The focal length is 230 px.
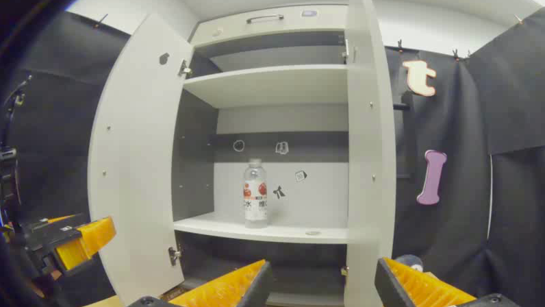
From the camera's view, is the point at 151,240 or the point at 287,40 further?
the point at 287,40

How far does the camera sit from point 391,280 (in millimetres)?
90

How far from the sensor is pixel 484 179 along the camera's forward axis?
690 millimetres

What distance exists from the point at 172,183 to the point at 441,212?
3.673 ft

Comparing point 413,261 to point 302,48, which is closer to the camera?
point 413,261

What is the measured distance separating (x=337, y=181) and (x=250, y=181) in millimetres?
316

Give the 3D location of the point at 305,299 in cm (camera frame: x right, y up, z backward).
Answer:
(6.8, -45.3, -47.3)

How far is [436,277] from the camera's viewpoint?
701mm

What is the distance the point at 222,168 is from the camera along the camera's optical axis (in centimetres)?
84.3

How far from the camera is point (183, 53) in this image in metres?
0.567

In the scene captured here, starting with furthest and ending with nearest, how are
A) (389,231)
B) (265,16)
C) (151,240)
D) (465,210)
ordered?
(465,210) > (265,16) > (151,240) > (389,231)

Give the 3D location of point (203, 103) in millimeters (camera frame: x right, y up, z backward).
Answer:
(-251, 203, -744)

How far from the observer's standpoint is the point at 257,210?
0.589 m

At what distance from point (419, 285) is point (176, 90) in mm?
689

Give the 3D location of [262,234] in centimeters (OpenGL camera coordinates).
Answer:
(-3.0, -22.0, -50.3)

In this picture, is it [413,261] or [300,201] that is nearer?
[413,261]

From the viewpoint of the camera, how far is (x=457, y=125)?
31.44 inches

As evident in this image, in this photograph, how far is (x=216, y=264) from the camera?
679mm

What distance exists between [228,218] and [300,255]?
31.3 cm

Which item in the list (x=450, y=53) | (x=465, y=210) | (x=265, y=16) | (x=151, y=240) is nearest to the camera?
(x=151, y=240)

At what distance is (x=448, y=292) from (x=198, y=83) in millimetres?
702

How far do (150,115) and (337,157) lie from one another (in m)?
0.615

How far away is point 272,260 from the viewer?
2.494 feet
